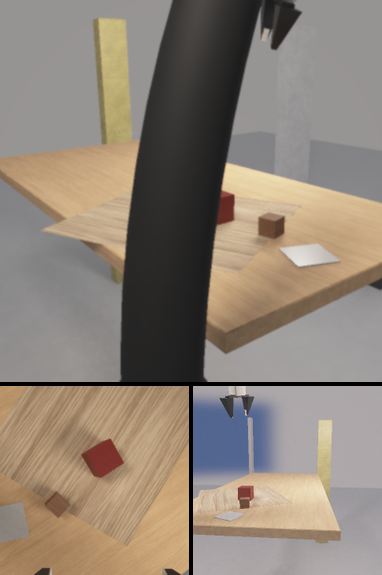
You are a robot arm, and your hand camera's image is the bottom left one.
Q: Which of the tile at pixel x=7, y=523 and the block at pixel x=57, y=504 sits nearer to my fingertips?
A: the block
